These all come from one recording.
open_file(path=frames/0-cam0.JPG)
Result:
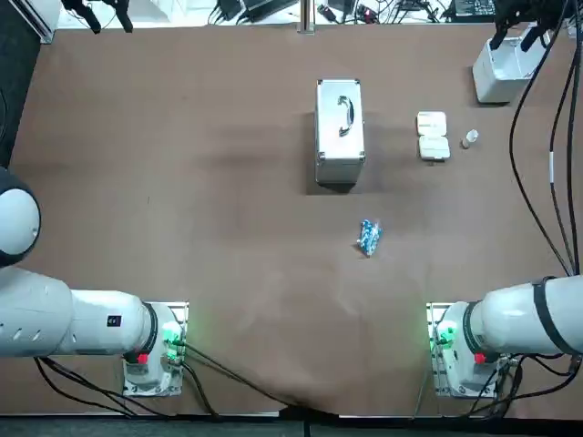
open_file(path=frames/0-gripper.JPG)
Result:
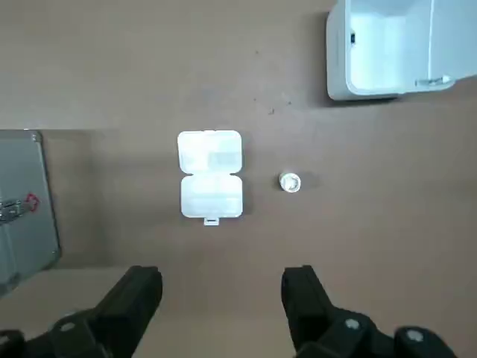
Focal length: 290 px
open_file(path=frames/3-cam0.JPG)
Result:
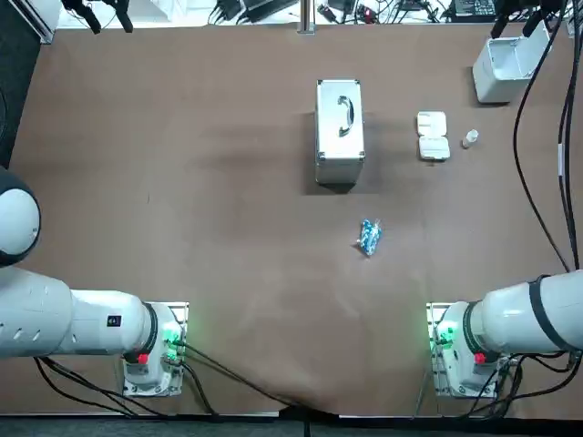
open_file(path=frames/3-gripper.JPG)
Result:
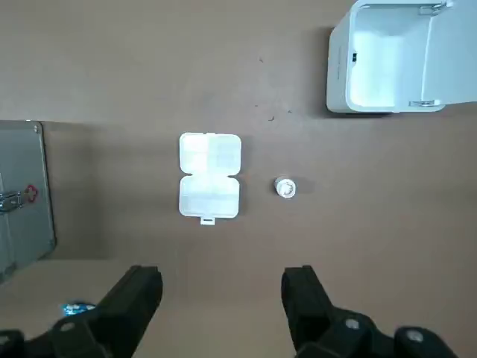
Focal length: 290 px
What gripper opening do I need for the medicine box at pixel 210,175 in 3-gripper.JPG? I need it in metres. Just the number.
0.100
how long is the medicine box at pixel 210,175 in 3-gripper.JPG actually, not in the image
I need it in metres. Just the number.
0.164
